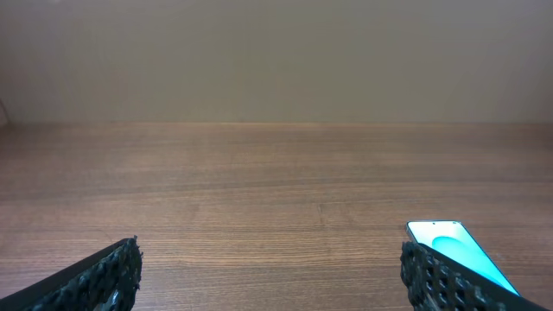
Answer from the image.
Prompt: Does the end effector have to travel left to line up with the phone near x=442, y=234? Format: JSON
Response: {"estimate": false}

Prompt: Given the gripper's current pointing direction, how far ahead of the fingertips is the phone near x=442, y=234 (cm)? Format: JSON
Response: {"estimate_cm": 18.5}

